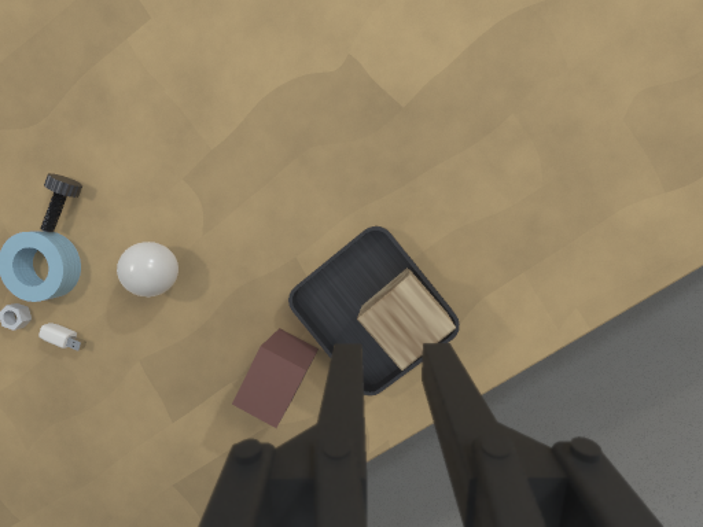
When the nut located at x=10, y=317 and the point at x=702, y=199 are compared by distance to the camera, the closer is the point at x=702, y=199.
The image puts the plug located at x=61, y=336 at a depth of 0.342m.
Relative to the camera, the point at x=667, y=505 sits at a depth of 0.455m.
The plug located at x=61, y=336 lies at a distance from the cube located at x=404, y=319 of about 0.287m.
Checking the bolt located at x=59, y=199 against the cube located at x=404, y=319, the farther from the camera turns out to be the bolt.
